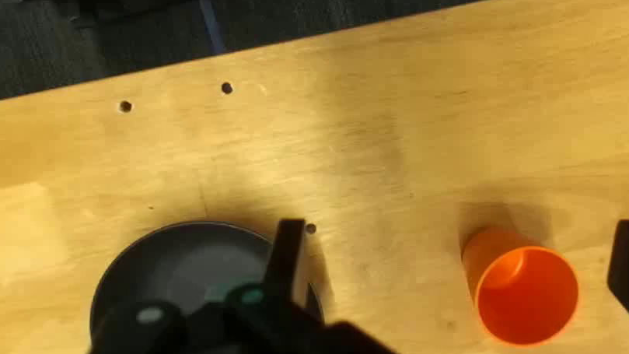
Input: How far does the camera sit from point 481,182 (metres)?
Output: About 0.467 metres.
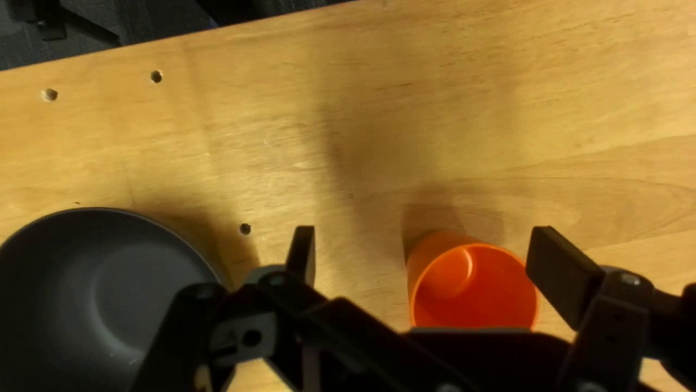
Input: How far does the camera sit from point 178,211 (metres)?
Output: About 0.316 metres.
